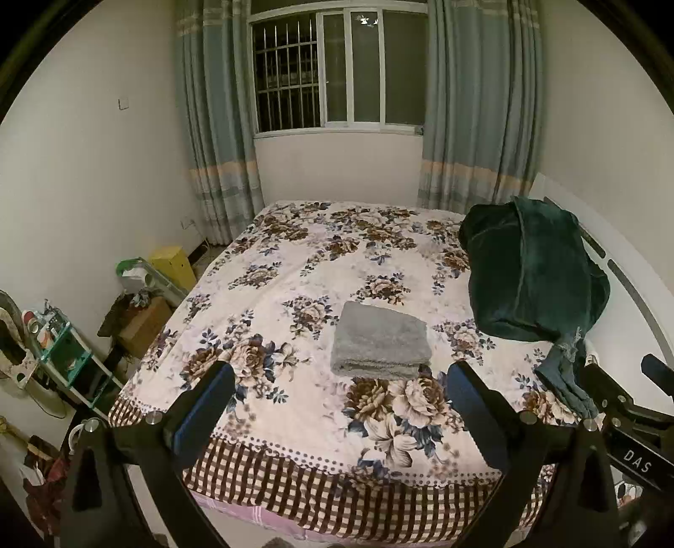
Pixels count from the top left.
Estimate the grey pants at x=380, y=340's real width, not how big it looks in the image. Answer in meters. about 0.293 m
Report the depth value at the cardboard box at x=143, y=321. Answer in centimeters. about 122.2 cm
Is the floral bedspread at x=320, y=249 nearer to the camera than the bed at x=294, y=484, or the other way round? the bed
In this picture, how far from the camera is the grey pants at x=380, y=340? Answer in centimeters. about 73.4 cm
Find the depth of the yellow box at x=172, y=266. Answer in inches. about 59.3 in
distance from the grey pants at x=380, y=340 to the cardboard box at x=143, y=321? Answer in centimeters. about 141.2 cm
